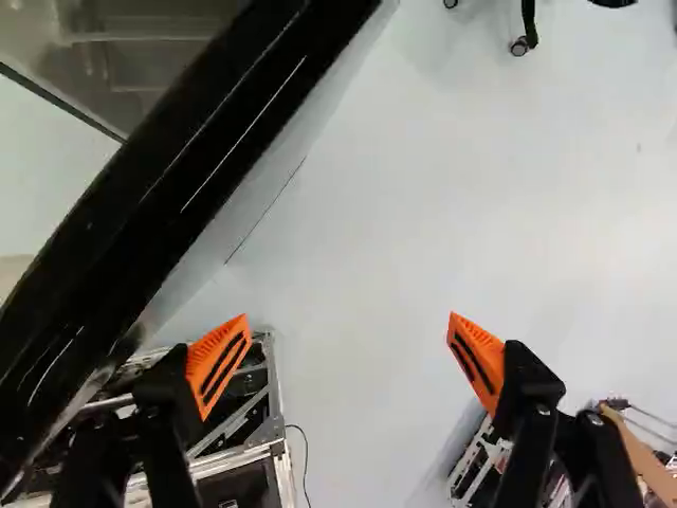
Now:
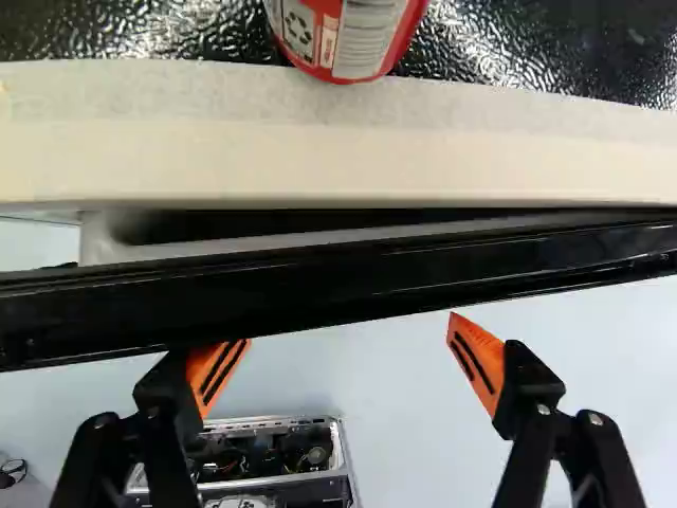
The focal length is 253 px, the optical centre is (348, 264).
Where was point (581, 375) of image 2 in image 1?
[502, 272]
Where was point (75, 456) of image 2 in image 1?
on the gripper
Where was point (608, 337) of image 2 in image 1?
[525, 235]
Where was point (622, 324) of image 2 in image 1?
[536, 222]
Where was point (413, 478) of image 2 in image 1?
[357, 384]
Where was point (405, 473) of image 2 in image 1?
[349, 380]
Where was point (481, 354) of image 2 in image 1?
on the gripper
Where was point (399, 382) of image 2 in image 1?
[331, 295]
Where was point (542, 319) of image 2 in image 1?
[463, 221]
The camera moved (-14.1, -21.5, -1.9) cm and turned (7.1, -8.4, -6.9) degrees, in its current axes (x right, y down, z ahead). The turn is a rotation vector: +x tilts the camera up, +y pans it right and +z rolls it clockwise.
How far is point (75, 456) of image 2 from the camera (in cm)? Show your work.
Match in image 1: it moves with the camera, so can't triangulate
Depth by eye ~ 8.6 cm
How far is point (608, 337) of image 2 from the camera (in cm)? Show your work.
Match in image 1: (525, 235)
Lens distortion: too large to triangulate
Depth by eye ~ 113.7 cm
